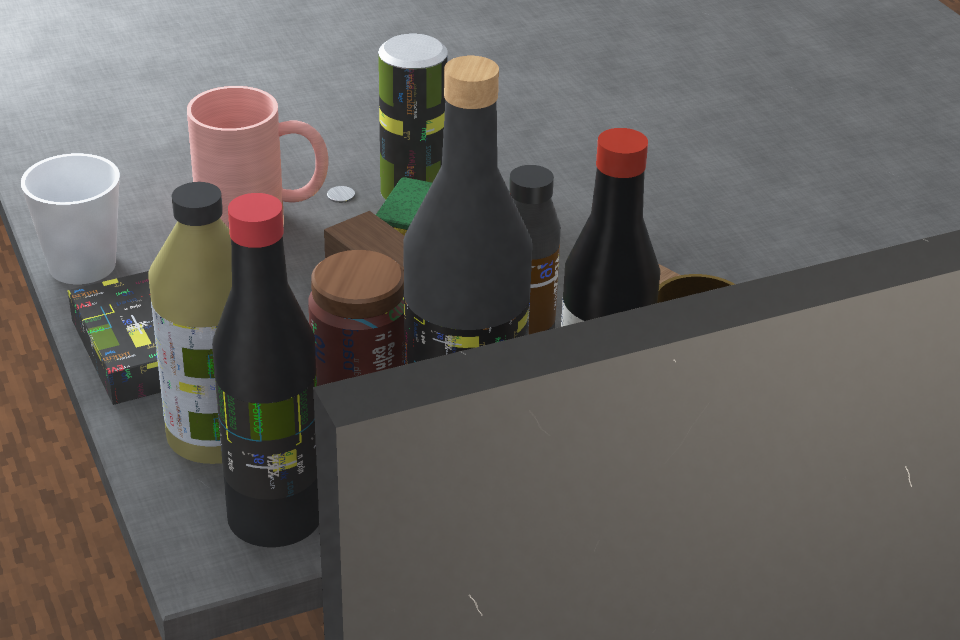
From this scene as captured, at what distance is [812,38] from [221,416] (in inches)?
33.07

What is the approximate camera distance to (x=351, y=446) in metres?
0.500

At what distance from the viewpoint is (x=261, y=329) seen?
98.9 cm

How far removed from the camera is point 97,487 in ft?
7.845

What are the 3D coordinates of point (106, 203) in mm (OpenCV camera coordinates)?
(-272, -85, 1265)

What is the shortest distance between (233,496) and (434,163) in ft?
1.309

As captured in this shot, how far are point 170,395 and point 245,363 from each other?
14.1cm

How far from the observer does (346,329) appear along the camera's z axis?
42.06 inches

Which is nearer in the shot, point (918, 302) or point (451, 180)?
point (918, 302)

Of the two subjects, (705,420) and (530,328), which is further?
(530,328)

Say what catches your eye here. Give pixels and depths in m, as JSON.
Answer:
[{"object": "mug", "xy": [246, 147], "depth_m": 1.294}, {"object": "cup", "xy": [76, 225], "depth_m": 1.261}]

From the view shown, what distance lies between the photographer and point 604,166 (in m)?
1.032

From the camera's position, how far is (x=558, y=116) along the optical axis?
4.986 feet

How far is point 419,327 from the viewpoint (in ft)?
3.371

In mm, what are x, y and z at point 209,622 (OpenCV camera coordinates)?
(-163, 182, 1044)

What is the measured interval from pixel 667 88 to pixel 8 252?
1593 mm

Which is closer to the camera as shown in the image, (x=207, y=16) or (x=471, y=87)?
(x=471, y=87)

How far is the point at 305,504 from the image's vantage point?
3.510ft
